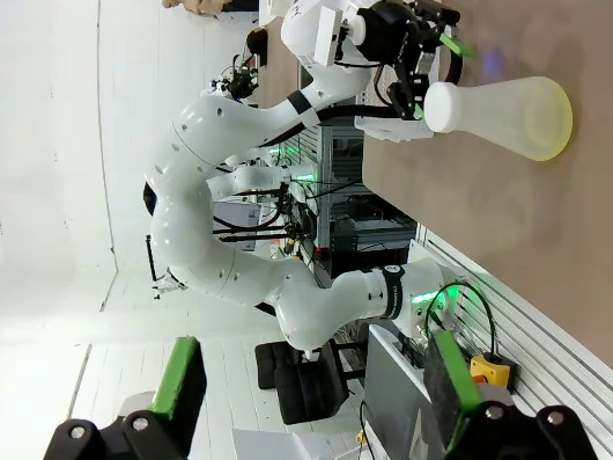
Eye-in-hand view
Tell me the distance between the flask @ (503, 112) and the spot at (22, 433). Measure in m.
~3.48 m
What's the length of the vector from the spot at (50, 117) to the spot at (253, 39)? Measure in m.
~2.82 m
Camera-to-flask @ (503, 112) range? Measure in m.
~0.39 m
What distance is the spot at (50, 117) from the camera at? Measure in m.
~3.77 m
Let me know the depth of the spot at (222, 330). Measure in m.
~4.09 m
Which sits in front relative to the camera, the spot at (194, 21) or the spot at (384, 325)?
the spot at (384, 325)
Tell me the distance from the camera to the spot at (295, 458). Measure in m.
~1.23 m
The spot at (222, 330) is how far from the spot at (295, 458)? Measure in m.
~2.99 m
